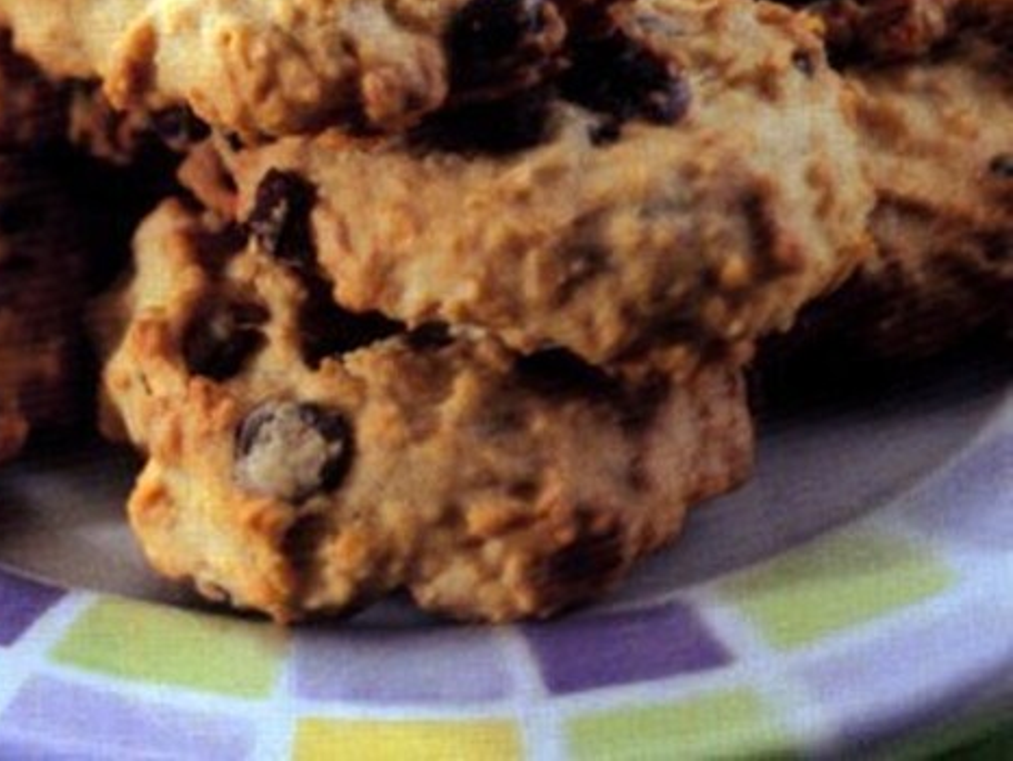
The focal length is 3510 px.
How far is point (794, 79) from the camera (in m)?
0.32
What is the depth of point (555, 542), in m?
0.32
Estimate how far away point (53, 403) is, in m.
0.35
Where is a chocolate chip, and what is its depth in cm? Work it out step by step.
Position in the image: (624, 85)
Opposite edges: (564, 72), (688, 101)
Span in the image = √((688 − 564)² + (101 − 72)²) = 127 px
True span ≈ 1.1 cm
Distance = focal length × true span / span in the image = 3510 × 1.1 / 127 = 30.4 cm
